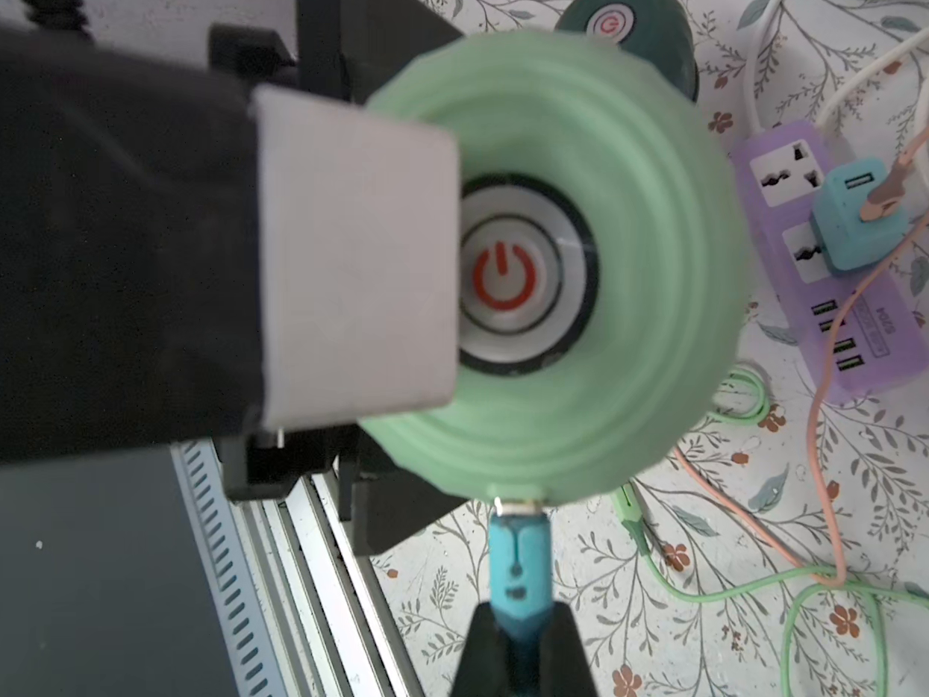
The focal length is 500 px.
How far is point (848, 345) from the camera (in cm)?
27.2
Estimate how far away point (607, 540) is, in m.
0.316
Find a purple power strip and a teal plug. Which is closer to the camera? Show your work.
Purple power strip: at (780, 160), depth ~ 30.8 cm
Teal plug: at (854, 240), depth ~ 24.3 cm
Comparison: 24.3 < 30.8
Closer: teal plug
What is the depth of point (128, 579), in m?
0.439
